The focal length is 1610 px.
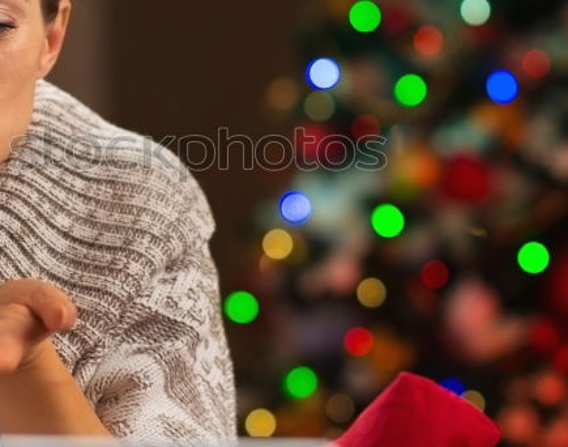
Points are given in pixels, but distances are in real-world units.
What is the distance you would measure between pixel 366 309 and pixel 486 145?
0.39 metres

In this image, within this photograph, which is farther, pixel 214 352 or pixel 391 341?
pixel 391 341

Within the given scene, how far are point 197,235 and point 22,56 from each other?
0.92ft

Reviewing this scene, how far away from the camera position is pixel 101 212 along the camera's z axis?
1.59 meters

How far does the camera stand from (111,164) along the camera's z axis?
1619mm

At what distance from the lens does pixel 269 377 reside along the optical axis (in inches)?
123

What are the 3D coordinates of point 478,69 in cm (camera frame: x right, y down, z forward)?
(37, -29, 307)

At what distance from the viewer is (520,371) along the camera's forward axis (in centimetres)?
315

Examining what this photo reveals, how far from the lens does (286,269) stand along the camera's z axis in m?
3.10

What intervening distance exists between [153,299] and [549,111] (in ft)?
5.64

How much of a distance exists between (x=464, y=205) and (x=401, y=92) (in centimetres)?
26

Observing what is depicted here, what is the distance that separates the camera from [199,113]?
353cm

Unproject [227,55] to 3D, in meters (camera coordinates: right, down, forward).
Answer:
(-0.12, -0.37, 3.53)

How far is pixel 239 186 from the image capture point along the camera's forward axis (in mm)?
3576

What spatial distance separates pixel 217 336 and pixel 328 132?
1.48 metres

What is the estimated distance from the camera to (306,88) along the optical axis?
124 inches

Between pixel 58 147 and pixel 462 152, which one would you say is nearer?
pixel 58 147

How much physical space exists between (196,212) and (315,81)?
1495 millimetres

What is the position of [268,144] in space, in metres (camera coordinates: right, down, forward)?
(-0.03, -0.17, 3.52)

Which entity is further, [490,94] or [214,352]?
[490,94]

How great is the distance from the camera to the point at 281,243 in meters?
3.13
